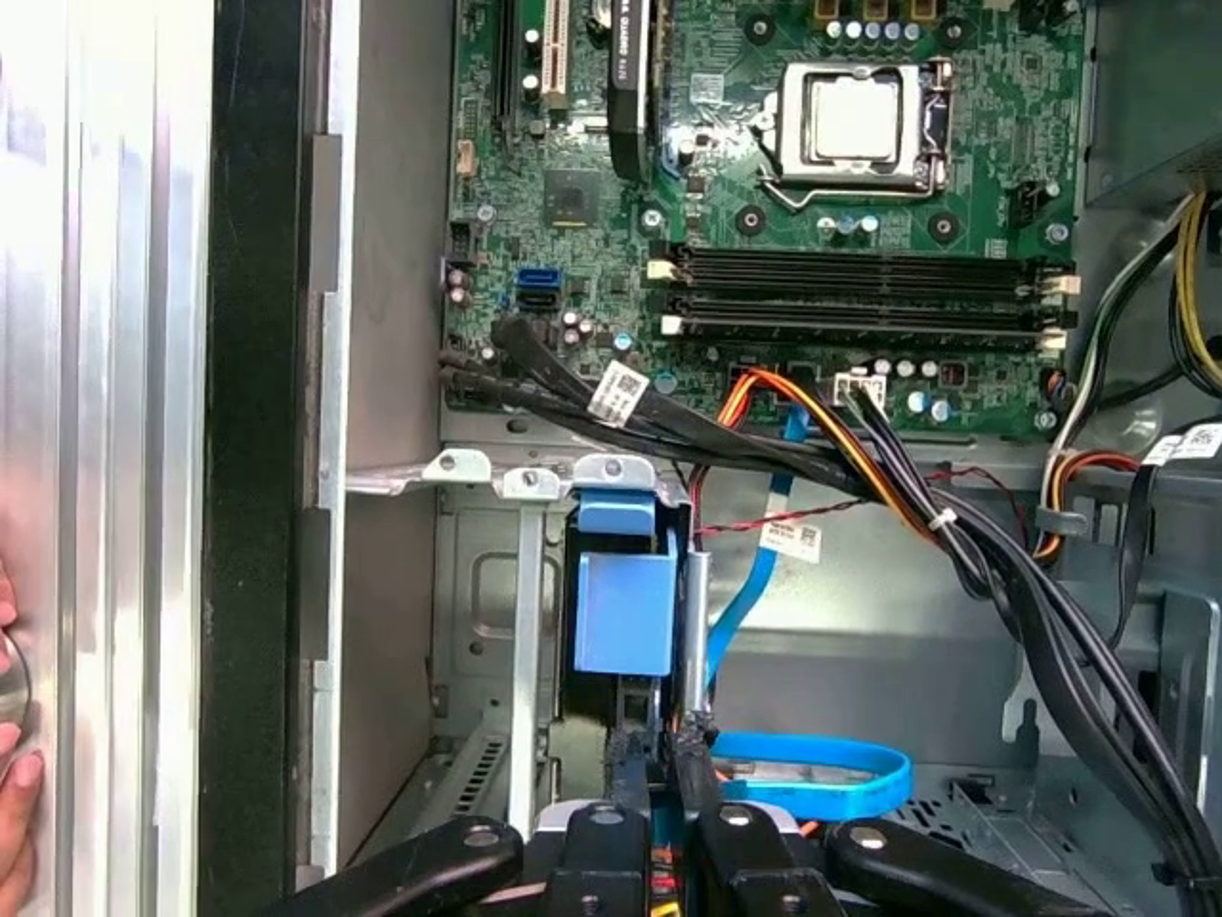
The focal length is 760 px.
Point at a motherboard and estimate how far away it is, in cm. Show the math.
Position in the image: (821, 191)
Opposite edges: (452, 200), (1074, 220)
Span in the image = √((1074 − 452)² + (220 − 200)²) = 622 px
Physical span ≈ 24.3 cm
Depth = focal length × physical span ÷ span in the image = 760 × 24.3 ÷ 622 = 29.7 cm
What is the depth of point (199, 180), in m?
0.326
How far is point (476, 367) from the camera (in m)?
0.266
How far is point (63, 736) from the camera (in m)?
0.341
